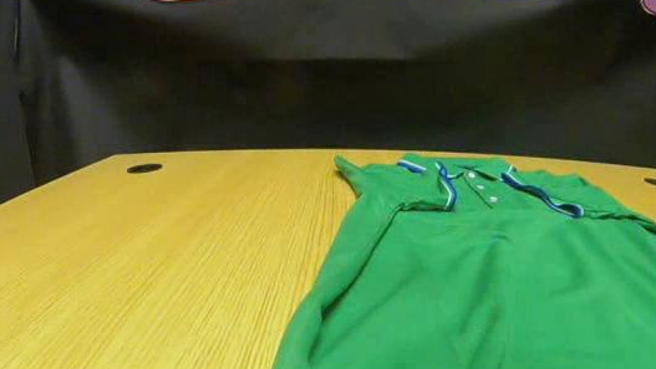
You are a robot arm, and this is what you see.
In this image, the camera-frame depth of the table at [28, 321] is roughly 7.6 inches.
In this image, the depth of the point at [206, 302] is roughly 9.1 inches.
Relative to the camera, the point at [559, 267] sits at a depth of 10.1 inches.
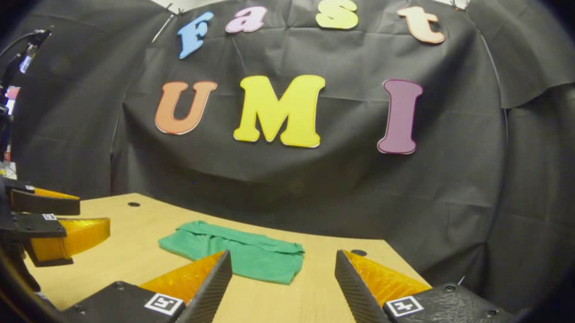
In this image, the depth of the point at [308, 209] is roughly 31.6 inches.
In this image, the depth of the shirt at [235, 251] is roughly 20.9 inches.
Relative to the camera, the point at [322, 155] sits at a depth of 29.9 inches.
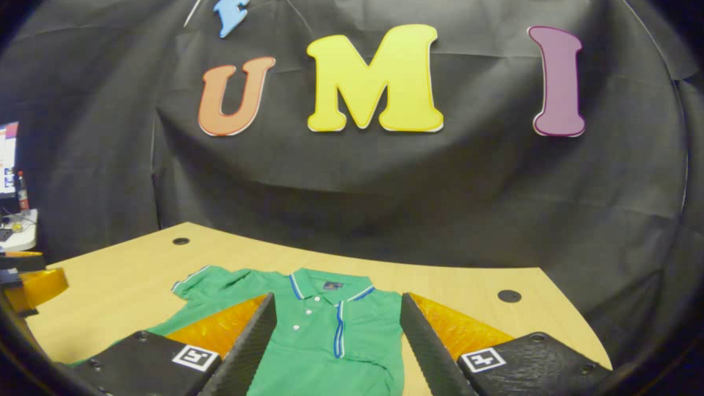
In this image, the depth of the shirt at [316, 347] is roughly 12.6 inches.
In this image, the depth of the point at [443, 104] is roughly 20.3 inches.
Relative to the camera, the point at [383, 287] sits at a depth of 20.1 inches.
